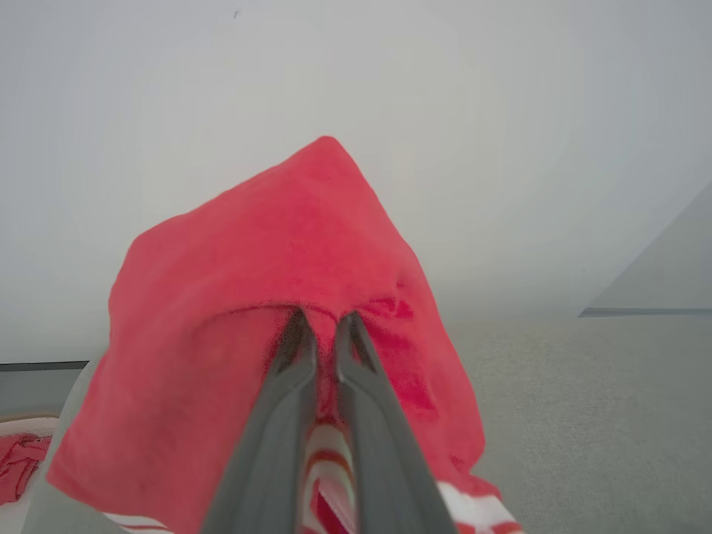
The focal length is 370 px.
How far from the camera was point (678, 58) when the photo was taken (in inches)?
16.95

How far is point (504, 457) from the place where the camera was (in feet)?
1.341

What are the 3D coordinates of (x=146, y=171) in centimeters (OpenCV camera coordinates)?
(-25.8, -11.8, 42.1)

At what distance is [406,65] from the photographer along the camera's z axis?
15.05 inches

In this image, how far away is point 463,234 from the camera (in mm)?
607

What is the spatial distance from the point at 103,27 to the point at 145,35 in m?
0.038

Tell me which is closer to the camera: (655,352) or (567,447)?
(567,447)

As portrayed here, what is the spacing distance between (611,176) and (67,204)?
2.557 ft

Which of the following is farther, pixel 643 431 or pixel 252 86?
pixel 643 431

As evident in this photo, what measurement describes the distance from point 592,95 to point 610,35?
0.070m

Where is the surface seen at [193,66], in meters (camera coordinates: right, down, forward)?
(-0.162, -0.202, 0.342)

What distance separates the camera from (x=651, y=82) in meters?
0.451

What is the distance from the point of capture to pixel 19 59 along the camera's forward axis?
0.306 metres

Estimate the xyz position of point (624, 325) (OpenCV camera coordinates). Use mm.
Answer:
(437, 95, 607)

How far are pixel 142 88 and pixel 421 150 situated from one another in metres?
0.329

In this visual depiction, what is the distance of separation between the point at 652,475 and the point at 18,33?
0.810m

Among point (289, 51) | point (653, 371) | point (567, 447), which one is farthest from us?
point (653, 371)

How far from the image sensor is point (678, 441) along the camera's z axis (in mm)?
462

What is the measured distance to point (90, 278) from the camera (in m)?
0.532

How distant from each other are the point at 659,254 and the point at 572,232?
0.246 metres

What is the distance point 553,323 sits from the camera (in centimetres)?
57.8

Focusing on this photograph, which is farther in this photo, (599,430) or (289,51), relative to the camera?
(599,430)

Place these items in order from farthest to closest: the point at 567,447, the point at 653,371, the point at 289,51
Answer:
the point at 653,371 → the point at 567,447 → the point at 289,51
